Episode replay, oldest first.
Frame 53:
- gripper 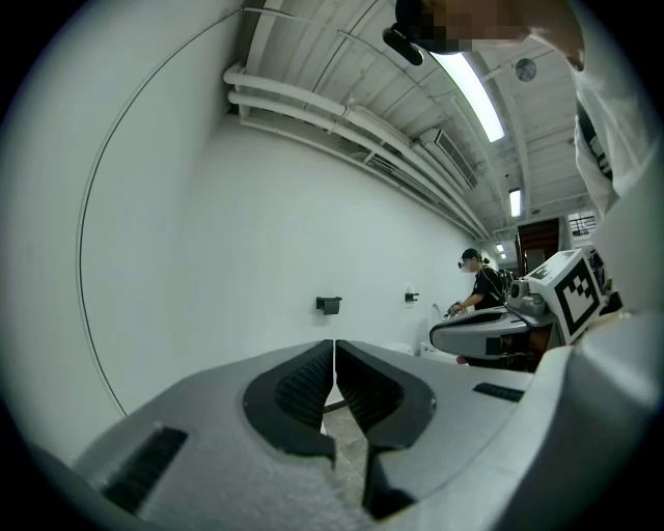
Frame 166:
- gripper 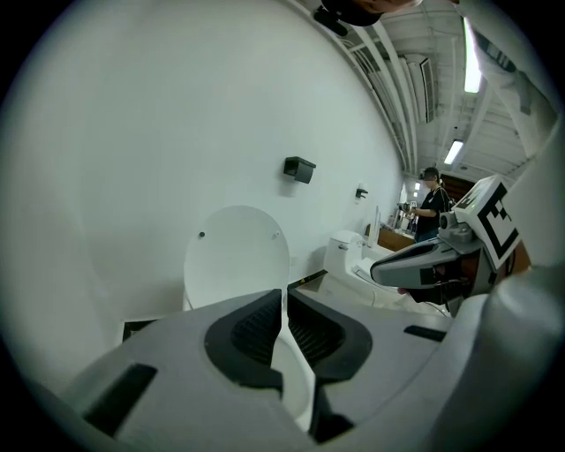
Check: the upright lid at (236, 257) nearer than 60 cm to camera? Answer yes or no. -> Yes
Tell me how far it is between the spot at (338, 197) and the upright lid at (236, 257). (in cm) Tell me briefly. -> Just about 114.9 cm.
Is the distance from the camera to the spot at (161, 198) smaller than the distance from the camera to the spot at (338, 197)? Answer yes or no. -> Yes
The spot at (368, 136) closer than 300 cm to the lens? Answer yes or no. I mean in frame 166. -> Yes
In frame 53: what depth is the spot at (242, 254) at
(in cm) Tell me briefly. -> Approximately 96.4 cm.
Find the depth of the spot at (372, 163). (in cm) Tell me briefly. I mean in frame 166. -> About 157.4 cm from the camera.
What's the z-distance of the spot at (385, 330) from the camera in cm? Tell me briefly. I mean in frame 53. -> Roughly 151.3 cm from the viewpoint.
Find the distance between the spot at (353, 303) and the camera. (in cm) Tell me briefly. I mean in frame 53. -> 135.2 cm or so.
